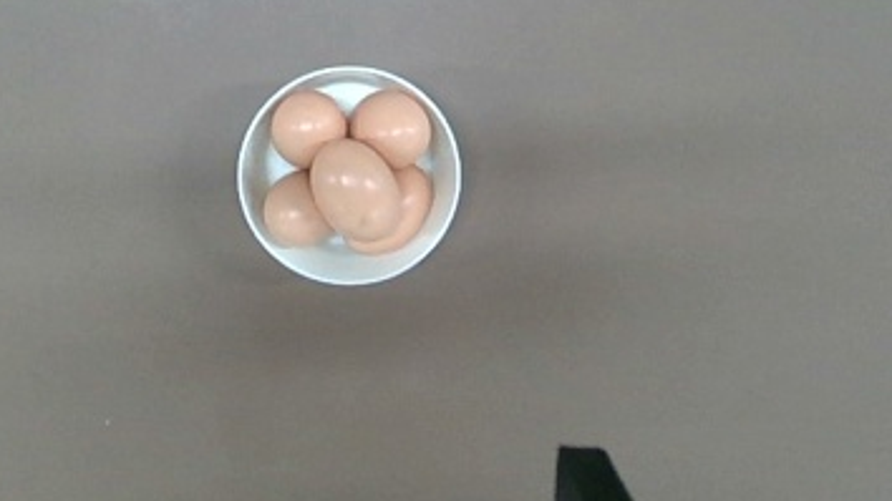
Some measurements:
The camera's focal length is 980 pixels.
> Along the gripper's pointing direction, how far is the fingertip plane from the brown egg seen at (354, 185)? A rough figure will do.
Around 33 cm.
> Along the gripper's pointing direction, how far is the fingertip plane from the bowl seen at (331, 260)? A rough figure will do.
Around 37 cm.
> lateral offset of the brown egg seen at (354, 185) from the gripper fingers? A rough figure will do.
Right by 2 cm.
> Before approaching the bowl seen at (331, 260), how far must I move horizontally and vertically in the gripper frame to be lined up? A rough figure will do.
Right by 1 cm / down by 6 cm.
